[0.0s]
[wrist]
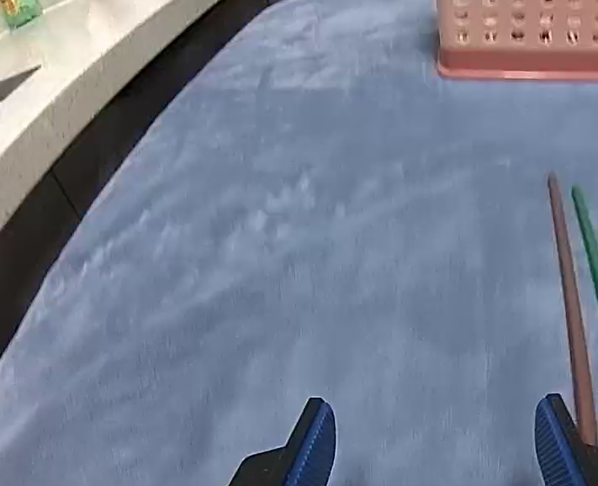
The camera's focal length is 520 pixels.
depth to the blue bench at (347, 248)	24 centimeters.
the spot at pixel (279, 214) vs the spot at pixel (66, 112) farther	The spot at pixel (66, 112).
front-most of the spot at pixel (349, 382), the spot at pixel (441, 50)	The spot at pixel (349, 382).
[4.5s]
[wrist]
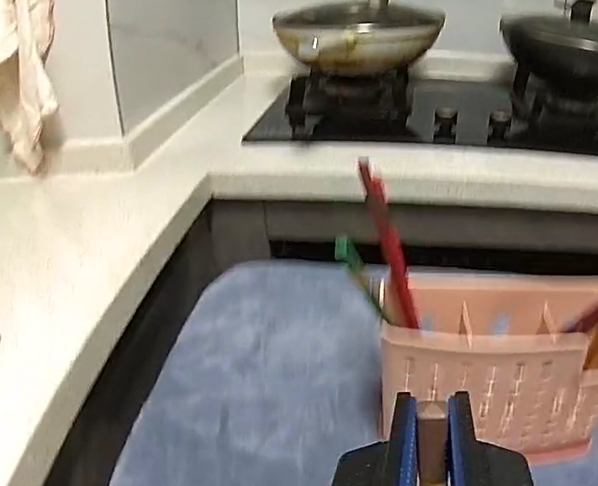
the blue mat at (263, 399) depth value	46 centimeters.
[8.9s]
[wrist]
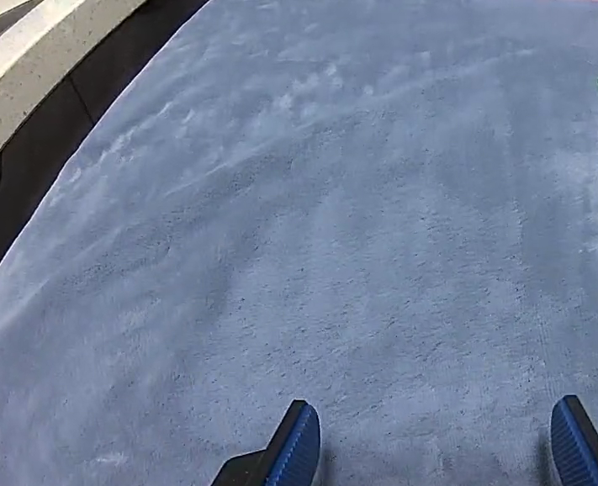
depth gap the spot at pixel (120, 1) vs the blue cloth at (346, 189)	19 centimeters.
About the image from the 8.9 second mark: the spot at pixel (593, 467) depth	8 centimeters.
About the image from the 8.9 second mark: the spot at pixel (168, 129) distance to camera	29 centimeters.
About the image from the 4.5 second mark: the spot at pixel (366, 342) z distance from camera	52 centimeters.
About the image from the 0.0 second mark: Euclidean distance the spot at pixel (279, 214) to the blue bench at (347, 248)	5 centimeters.
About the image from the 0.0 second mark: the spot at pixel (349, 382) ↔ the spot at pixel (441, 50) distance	25 centimeters.
